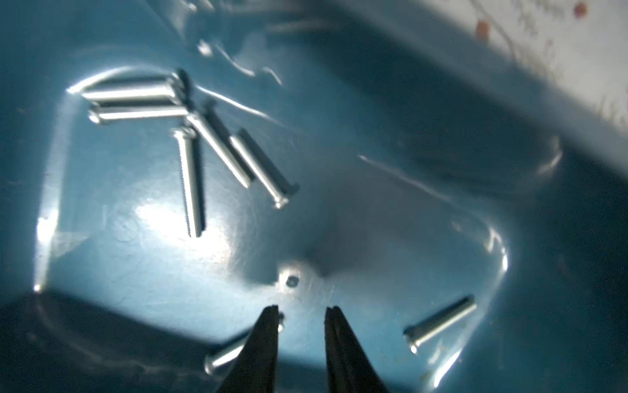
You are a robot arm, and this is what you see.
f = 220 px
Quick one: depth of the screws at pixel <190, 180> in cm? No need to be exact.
9 centimeters

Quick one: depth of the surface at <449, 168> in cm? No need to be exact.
10 centimeters

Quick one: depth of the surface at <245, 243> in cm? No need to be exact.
10 centimeters

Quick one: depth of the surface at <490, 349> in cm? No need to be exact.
12 centimeters

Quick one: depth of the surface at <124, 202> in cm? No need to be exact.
9 centimeters

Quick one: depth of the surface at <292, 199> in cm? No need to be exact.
10 centimeters

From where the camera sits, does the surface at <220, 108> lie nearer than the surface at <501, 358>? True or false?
True

